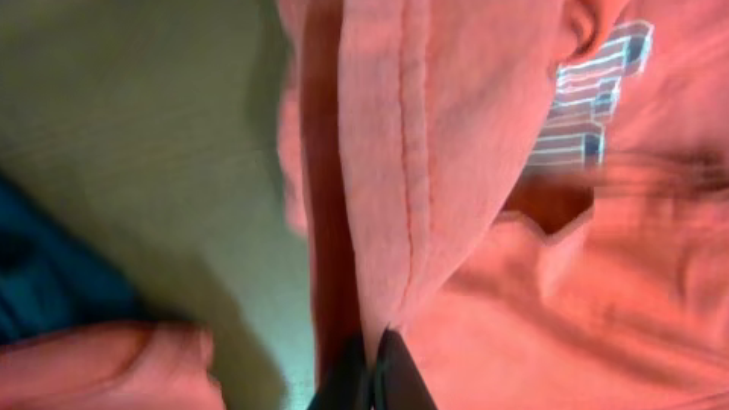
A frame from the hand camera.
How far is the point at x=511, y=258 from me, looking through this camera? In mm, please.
The depth is 226 mm.
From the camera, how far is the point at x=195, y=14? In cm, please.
I'd estimate 22.7 cm.
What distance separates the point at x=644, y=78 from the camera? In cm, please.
It's about 19.7 cm away.
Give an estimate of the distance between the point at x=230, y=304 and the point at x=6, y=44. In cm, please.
That's roughly 17.5 cm.
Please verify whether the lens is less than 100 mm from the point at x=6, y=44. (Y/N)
N
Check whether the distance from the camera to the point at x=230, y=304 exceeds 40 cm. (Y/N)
N
